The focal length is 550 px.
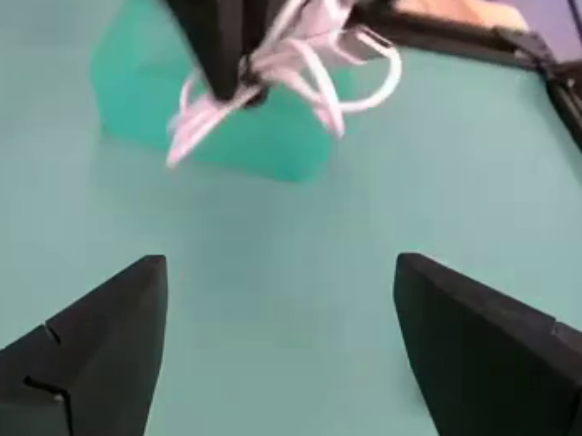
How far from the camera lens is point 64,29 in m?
0.462

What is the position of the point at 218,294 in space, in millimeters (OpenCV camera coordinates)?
(-45, 47, 335)

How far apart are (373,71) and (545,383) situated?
0.495 metres

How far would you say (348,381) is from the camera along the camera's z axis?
0.322m

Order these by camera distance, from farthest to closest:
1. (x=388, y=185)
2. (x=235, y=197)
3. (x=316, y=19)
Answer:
(x=388, y=185)
(x=235, y=197)
(x=316, y=19)

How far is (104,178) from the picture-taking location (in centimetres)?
36.9

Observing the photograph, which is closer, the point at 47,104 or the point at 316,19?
the point at 316,19

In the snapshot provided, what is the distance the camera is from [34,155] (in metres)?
0.365

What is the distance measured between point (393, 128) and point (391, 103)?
3.9cm

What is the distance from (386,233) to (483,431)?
326mm

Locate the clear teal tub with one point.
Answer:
[212, 128]

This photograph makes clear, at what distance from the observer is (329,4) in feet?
0.721

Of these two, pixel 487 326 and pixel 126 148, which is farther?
pixel 126 148

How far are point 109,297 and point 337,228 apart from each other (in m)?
0.322

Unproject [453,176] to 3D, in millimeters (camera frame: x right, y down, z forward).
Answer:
(135, -35, 466)

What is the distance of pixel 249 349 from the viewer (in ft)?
1.040

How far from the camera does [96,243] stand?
334 mm

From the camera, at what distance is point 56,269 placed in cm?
31.6
